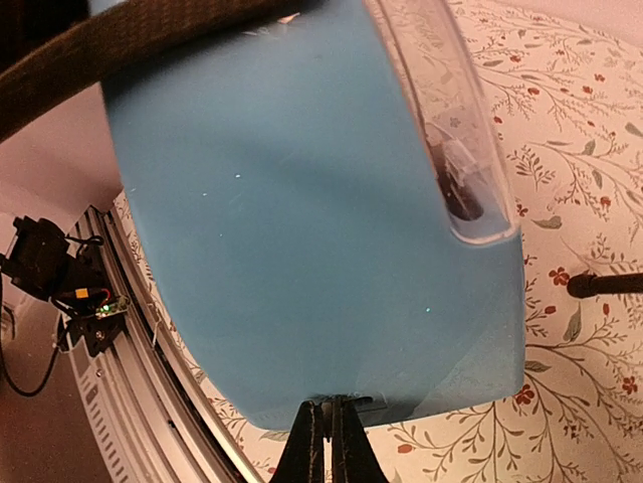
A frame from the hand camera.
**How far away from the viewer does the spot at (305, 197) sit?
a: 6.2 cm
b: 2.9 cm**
a

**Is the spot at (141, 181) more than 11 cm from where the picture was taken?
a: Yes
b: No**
b

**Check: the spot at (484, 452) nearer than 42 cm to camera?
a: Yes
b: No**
a

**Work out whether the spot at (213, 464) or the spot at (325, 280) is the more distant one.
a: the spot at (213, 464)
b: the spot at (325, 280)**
a

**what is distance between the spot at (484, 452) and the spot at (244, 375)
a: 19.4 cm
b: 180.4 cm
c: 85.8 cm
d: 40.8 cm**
a

